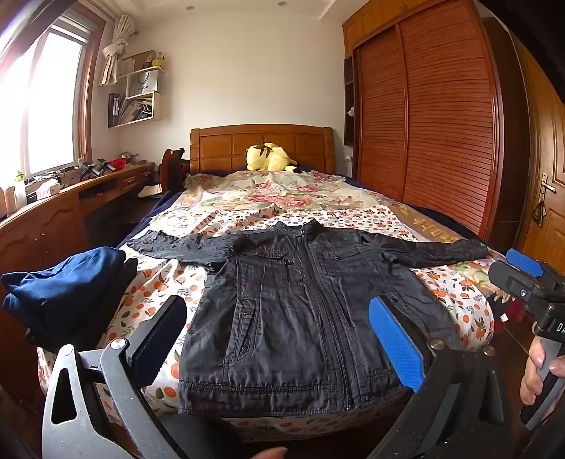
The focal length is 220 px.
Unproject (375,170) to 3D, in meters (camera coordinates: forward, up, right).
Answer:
(1.593, 0.553, 0.801)

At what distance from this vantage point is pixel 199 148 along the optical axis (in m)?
1.889

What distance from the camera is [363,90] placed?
150.5cm

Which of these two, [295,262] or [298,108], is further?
[298,108]

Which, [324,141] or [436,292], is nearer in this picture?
[436,292]

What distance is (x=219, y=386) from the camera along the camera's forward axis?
0.241m

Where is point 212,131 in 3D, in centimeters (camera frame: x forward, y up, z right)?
(187.6, 103.1, -62.4)

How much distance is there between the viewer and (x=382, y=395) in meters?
0.229

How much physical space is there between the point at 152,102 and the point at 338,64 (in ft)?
6.440

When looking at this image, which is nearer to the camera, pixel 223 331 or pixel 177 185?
pixel 223 331

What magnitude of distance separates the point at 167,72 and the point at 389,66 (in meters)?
2.061

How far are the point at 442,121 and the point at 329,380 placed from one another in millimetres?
1285

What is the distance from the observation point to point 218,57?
158.9cm

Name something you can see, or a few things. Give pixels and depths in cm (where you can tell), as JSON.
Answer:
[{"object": "wooden desk", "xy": [71, 204]}, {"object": "black zip jacket", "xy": [293, 310], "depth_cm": 39.3}, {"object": "floral sheet", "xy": [268, 197], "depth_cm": 132.3}, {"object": "wardrobe", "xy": [430, 116], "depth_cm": 87.0}, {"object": "yellow plush toy", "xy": [269, 157], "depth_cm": 182.4}]

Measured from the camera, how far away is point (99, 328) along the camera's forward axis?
299 mm

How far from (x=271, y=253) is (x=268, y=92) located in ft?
6.347

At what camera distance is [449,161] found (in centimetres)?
82.3

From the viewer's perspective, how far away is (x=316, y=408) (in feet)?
0.763
